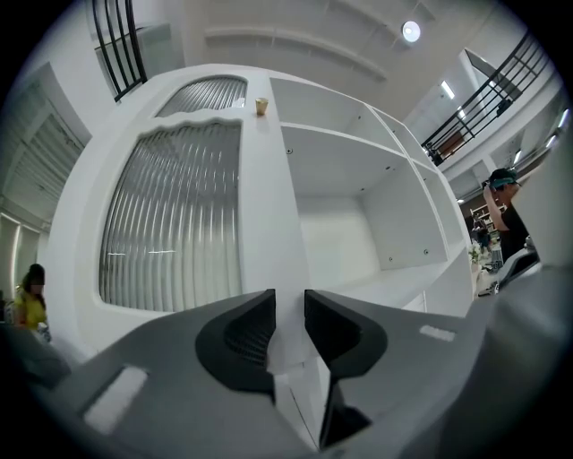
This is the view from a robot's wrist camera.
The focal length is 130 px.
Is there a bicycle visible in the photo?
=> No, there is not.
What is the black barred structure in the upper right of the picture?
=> A railing.
Could you estimate how far point (x=390, y=129) is from the camera (meters)?
=> 0.475
The door at (x=260, y=206) is how far from the camera (meters)?
=> 0.125
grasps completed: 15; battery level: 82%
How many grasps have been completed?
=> A total of 15 grasps have been completed.
Less than 0.23 metres from the camera: is that where point (x=299, y=285) is?
=> Yes.
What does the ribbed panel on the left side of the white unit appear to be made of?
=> It appears to be made of fluted glass or a similar translucent plastic.
